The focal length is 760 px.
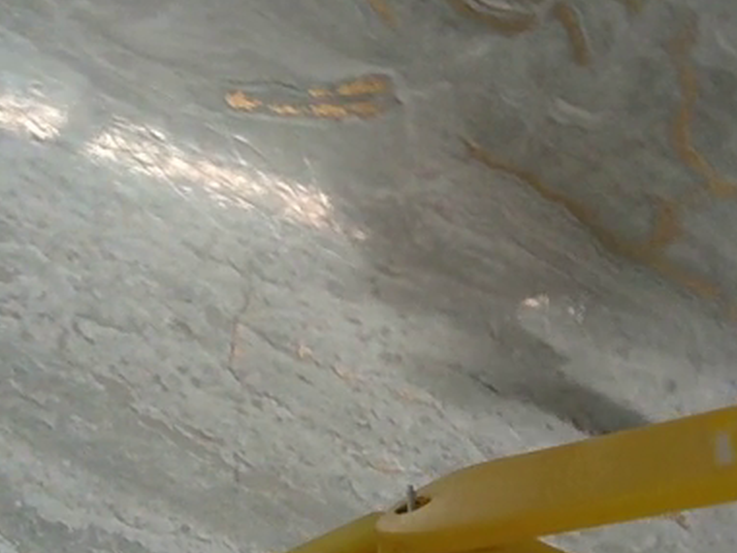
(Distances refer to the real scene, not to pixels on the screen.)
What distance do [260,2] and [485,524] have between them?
70mm

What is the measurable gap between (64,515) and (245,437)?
0.148 ft

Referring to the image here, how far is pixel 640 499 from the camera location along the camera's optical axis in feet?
0.237

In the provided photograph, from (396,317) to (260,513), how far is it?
5.1cm

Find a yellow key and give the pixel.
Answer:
(613, 474)

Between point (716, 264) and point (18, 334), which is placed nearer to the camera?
point (716, 264)

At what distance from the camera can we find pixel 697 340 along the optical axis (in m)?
0.113

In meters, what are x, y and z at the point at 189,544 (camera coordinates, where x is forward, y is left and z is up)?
(0.150, 0.035, -0.052)

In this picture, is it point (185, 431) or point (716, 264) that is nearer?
point (716, 264)

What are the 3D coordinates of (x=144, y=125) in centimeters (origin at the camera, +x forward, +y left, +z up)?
(11.0, 3.2, 2.2)

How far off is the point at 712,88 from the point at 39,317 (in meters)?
0.110

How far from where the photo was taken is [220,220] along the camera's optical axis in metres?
0.115

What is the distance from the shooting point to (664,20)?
9.2 centimetres

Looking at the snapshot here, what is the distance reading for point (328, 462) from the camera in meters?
0.135

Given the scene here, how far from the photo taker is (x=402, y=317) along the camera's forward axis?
0.389ft

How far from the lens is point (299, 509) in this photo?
14.1 cm

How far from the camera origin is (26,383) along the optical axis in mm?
137
